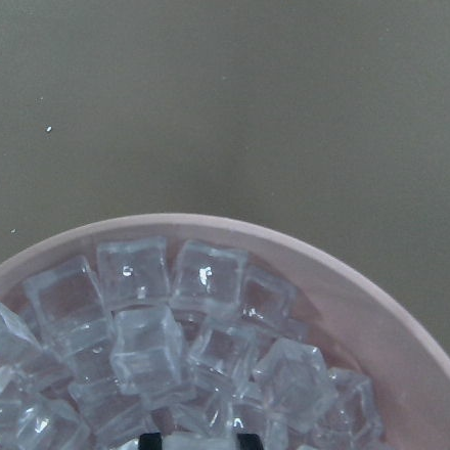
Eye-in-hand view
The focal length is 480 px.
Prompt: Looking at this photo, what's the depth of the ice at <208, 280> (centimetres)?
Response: 16.9 centimetres.

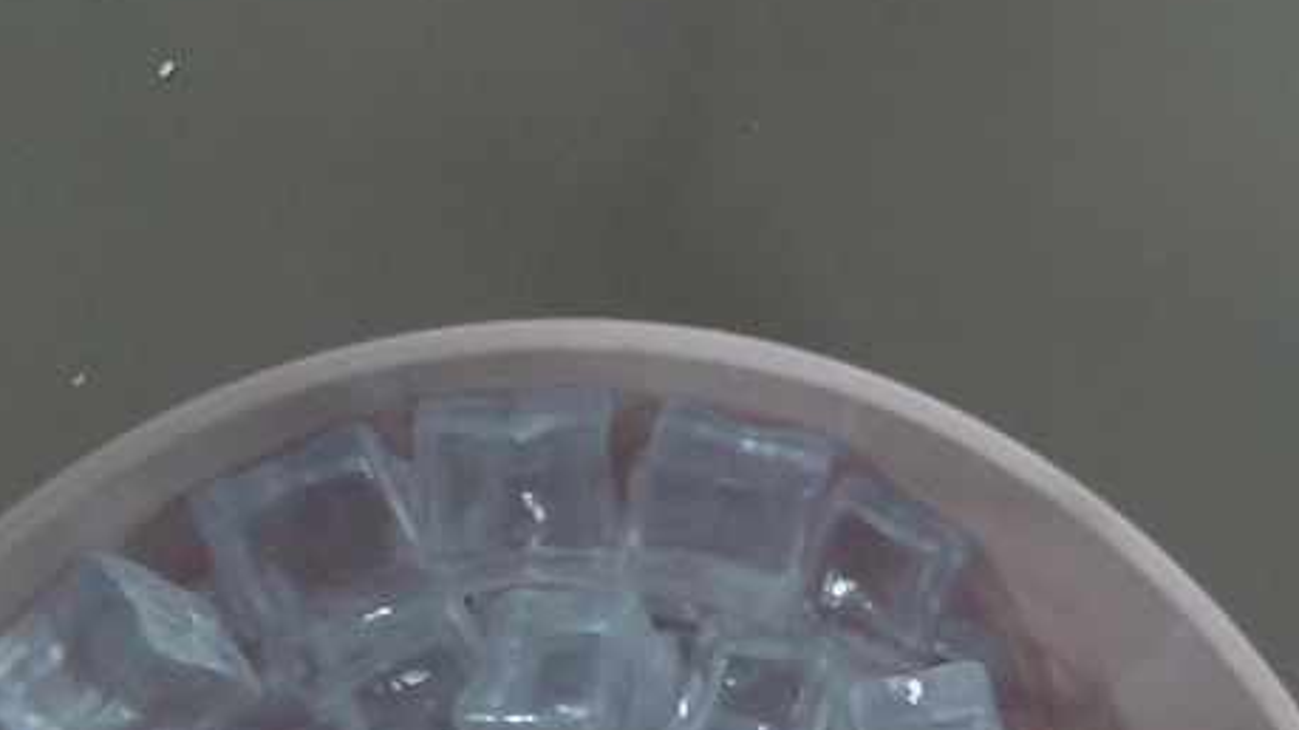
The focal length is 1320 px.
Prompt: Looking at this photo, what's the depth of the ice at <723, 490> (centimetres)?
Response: 16.3 centimetres.

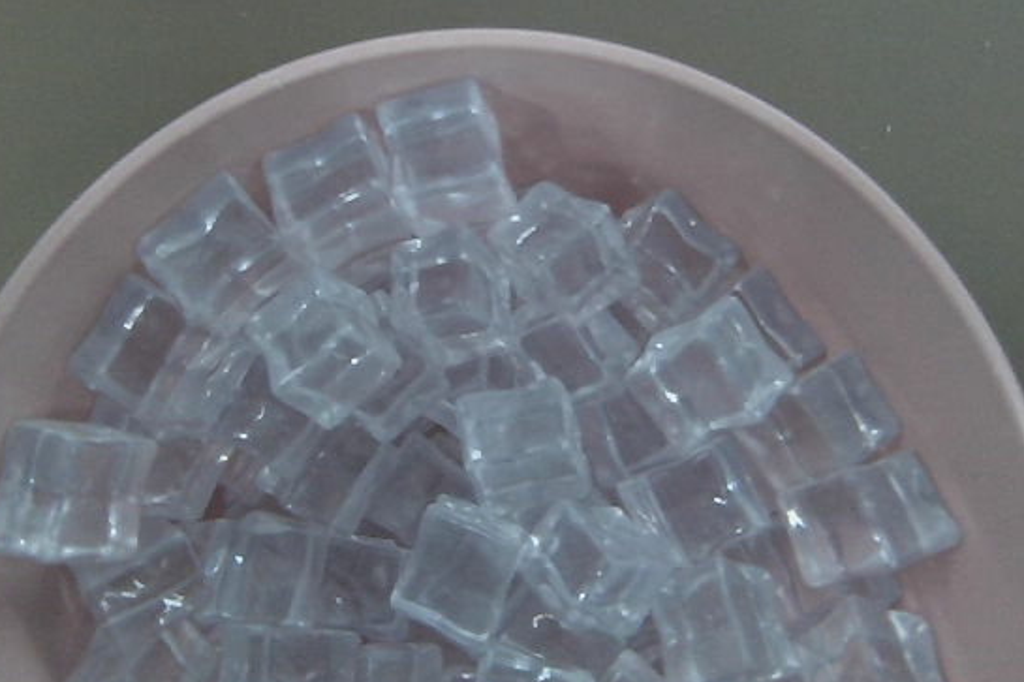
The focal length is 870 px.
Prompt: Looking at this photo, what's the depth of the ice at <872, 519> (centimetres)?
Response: 18.2 centimetres.

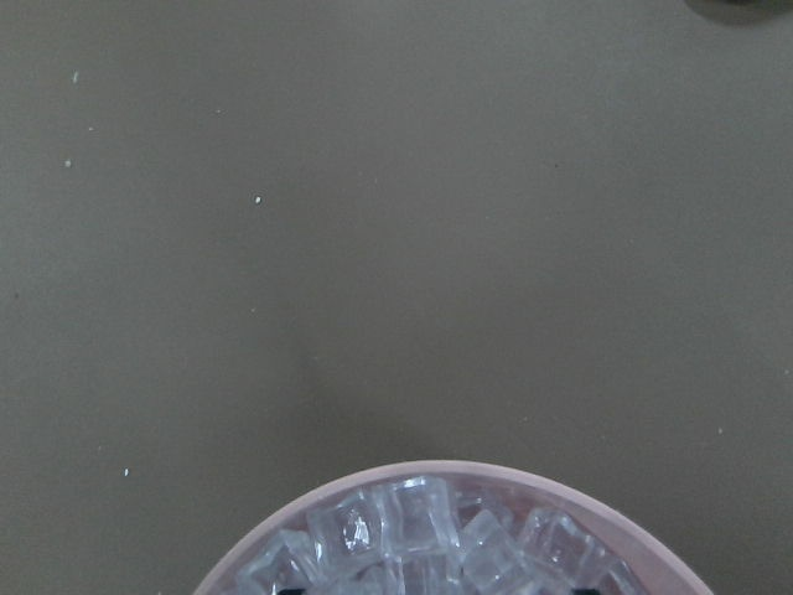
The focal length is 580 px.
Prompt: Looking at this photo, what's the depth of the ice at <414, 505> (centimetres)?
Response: 19.2 centimetres.

